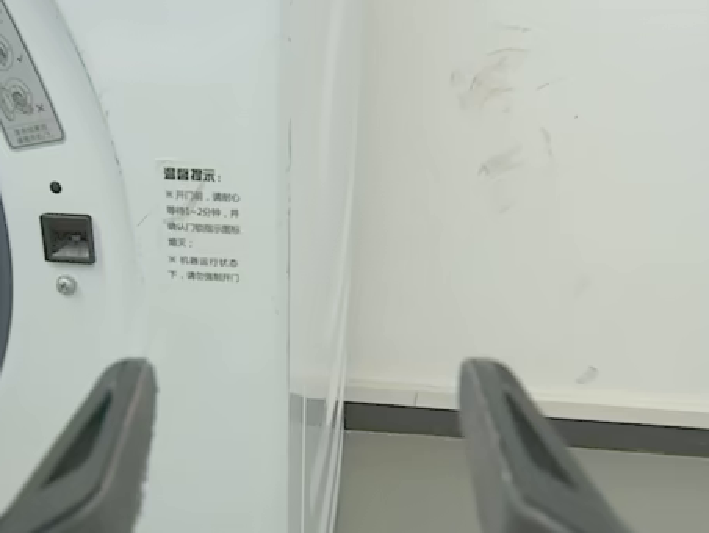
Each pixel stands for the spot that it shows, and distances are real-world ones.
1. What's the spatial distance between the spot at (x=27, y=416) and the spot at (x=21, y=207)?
11.0 cm
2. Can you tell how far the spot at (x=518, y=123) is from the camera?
About 88.9 cm.
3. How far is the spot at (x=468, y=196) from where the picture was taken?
Around 92.6 cm.
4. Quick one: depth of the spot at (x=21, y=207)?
Looks like 33.1 cm.
